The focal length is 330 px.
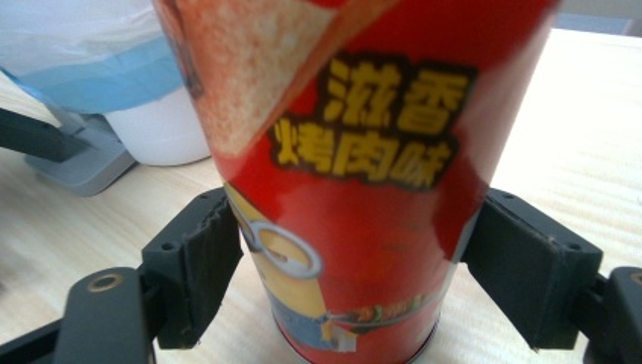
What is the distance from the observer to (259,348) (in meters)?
0.124

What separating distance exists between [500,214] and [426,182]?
0.134ft

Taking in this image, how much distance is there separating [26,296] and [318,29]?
0.606ft

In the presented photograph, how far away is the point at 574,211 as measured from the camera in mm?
159

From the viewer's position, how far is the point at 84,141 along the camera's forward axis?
0.682ft

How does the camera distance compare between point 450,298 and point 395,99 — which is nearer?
point 395,99

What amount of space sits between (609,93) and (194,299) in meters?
0.293

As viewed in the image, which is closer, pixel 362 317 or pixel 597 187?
pixel 362 317

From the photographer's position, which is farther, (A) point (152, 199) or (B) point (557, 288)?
(A) point (152, 199)

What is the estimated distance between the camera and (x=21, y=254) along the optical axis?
16.4cm

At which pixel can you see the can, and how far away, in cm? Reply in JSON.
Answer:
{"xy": [356, 190], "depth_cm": 4.9}

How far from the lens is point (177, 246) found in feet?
0.217

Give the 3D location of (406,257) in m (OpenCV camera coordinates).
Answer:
(0.016, 0.014, 0.061)

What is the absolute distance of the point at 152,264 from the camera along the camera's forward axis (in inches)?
2.52

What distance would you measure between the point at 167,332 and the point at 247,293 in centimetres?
7.3

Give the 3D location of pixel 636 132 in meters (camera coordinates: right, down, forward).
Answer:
(0.191, -0.030, 0.198)

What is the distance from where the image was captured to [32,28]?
4.99 inches

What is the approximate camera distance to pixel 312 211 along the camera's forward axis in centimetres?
5.4
